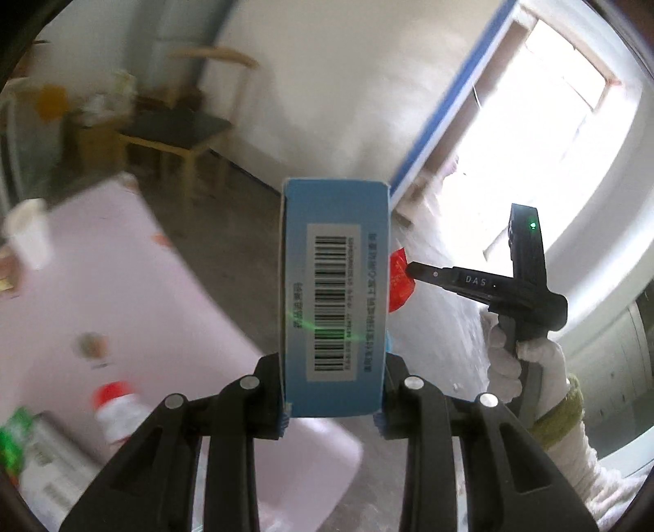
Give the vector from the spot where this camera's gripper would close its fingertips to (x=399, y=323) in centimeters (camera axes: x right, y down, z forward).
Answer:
(31.7, 17.8, 92.1)

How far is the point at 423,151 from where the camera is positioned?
0.938 meters

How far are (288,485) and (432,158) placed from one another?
2.193 metres

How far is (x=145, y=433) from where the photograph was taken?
4.7 centimetres

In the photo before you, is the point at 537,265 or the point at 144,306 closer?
the point at 537,265

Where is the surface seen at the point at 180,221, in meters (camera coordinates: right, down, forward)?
(-0.620, -0.226, 0.916)

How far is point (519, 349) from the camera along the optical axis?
6.03 inches

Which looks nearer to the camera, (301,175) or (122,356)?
(122,356)

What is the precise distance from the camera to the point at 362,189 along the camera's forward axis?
6.6 cm

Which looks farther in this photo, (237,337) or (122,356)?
(237,337)

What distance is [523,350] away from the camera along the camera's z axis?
149mm

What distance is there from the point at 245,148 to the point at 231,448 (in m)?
1.462

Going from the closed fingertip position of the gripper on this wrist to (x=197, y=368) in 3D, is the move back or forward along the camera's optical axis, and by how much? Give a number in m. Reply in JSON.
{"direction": "forward", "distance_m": 0.097}

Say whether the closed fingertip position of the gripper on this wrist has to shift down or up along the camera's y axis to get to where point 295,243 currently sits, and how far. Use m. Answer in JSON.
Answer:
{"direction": "up", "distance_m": 0.043}

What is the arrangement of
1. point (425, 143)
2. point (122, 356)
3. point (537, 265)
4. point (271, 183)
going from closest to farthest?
point (537, 265) → point (122, 356) → point (425, 143) → point (271, 183)

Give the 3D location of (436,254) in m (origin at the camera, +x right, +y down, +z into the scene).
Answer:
(0.741, -0.140, 1.586)

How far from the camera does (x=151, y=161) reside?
106.6cm

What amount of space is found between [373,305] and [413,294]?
1235mm

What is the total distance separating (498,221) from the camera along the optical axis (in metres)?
2.104

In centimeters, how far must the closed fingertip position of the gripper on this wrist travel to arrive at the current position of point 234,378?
16.4

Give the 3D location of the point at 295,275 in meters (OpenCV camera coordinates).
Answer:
(-0.008, 0.000, 0.066)

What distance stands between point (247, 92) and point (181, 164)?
0.541 m

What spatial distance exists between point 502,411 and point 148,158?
1.652 m

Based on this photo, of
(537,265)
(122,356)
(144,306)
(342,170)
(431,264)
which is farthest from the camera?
(431,264)

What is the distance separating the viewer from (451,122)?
1.555 m

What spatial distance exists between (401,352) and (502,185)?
2484 millimetres

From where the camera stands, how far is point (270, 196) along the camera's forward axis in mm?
1270
